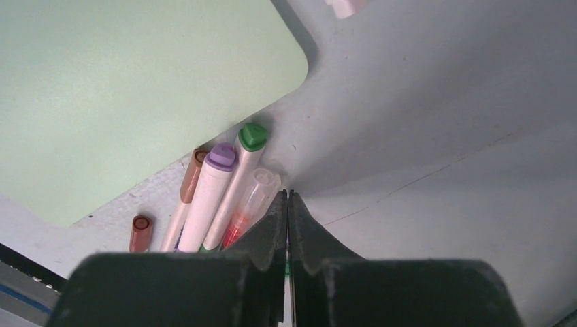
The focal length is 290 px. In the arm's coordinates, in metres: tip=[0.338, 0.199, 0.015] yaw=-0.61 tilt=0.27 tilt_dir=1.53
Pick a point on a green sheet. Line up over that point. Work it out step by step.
Green sheet: at (133, 76)
Where the gripper would land: (288, 191)
Offset right in the image ≈ -0.066 m
Offset up in the image ≈ 0.059 m
Image right, in the arm's axes = (cos(yaw), sin(yaw)) = (cos(-0.61), sin(-0.61)) = (0.820, -0.573)
Image up, in the arm's axes = (-sin(yaw), cos(yaw)) = (0.573, 0.820)
Move = offset right * image right + offset up * image up = -0.066 * (0.820, -0.573) + 0.059 * (0.573, 0.820) = (-0.020, 0.086) m
New position = tip + move = (0.338, 0.199) + (-0.020, 0.086) = (0.318, 0.285) m
Length of the move = sqrt((-0.020)^2 + 0.086^2) = 0.088 m
Lined up already (within 0.02 m)? 0.088 >= 0.02, so no
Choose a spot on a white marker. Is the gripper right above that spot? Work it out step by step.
White marker: at (219, 160)
Where the gripper would land: (288, 191)
Offset right in the image ≈ -0.027 m
Offset up in the image ≈ 0.030 m
Image right, in the arm's axes = (cos(yaw), sin(yaw)) = (cos(-0.61), sin(-0.61)) = (0.820, -0.573)
Image up, in the arm's axes = (-sin(yaw), cos(yaw)) = (0.573, 0.820)
Move = offset right * image right + offset up * image up = -0.027 * (0.820, -0.573) + 0.030 * (0.573, 0.820) = (-0.005, 0.040) m
New position = tip + move = (0.338, 0.199) + (-0.005, 0.040) = (0.333, 0.239) m
Length of the move = sqrt((-0.005)^2 + 0.040^2) = 0.040 m
Lined up (within 0.02 m)? 0.040 >= 0.02, so no
